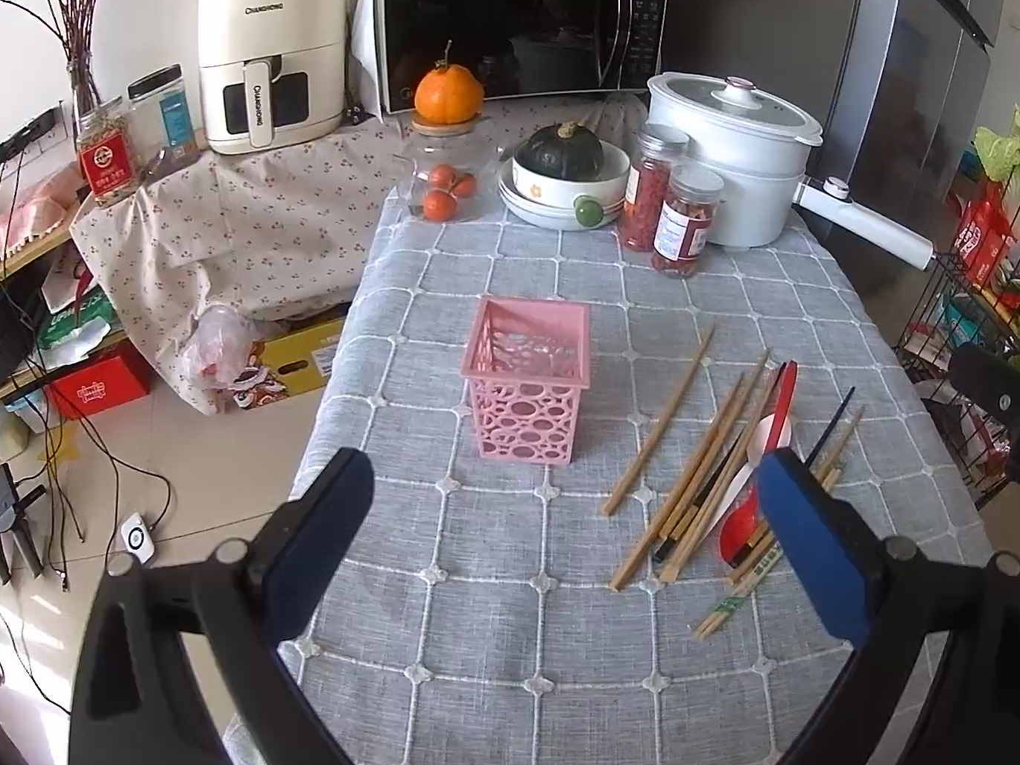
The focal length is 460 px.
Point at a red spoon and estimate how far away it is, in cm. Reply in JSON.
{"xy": [738, 525], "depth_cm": 29.0}
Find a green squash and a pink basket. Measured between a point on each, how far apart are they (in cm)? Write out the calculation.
Green squash: at (565, 152), depth ≈ 52.2 cm
Pink basket: at (527, 360), depth ≈ 35.1 cm
Difference in the image plane ≈ 23.5 cm
Depth difference = 52.2 − 35.1 = 17.1 cm
Distance = √(difference in the image plane² + depth difference²) = √(23.5² + 17.1²) = 29.1 cm
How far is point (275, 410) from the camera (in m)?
0.684
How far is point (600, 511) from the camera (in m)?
0.304
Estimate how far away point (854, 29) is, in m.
0.489
